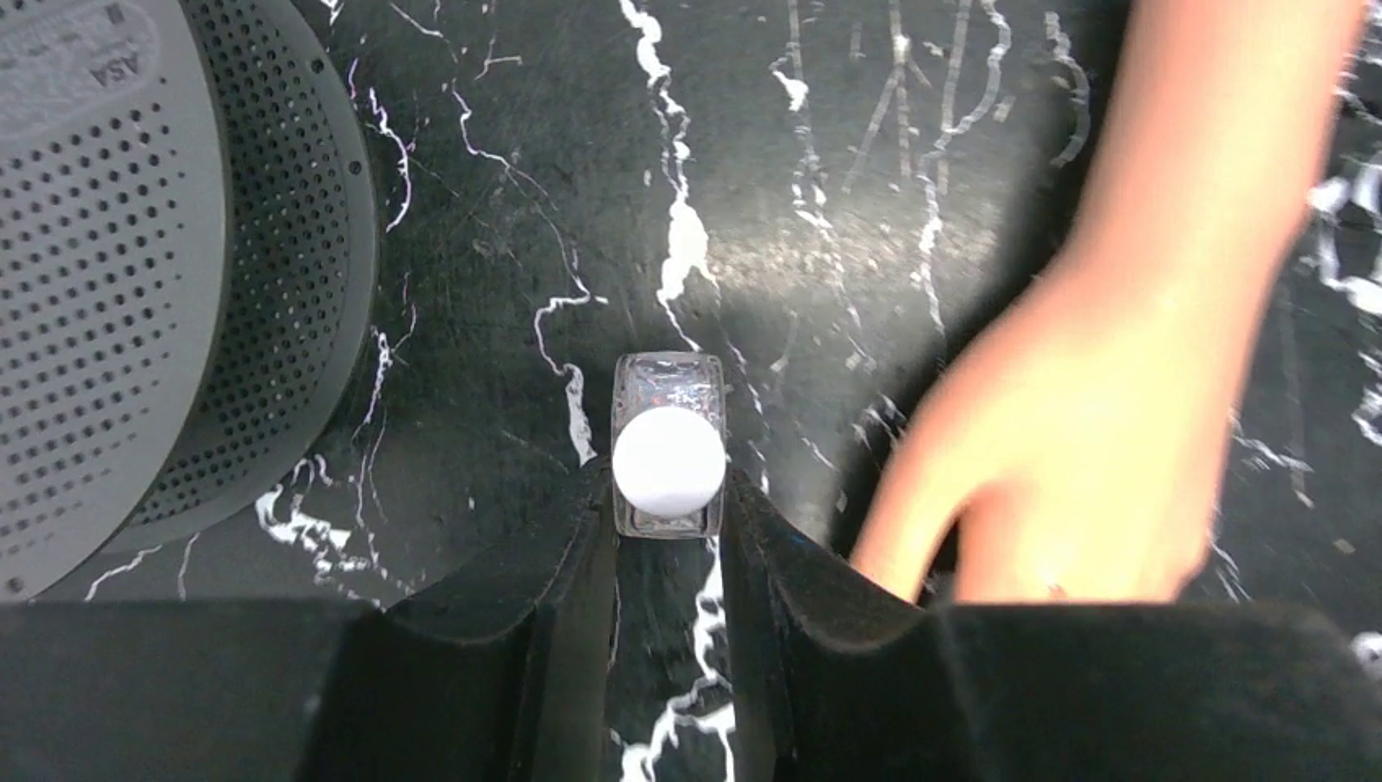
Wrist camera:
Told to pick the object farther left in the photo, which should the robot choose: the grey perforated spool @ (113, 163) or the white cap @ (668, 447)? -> the grey perforated spool
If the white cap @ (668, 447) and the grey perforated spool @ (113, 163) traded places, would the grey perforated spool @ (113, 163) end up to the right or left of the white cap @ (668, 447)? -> right
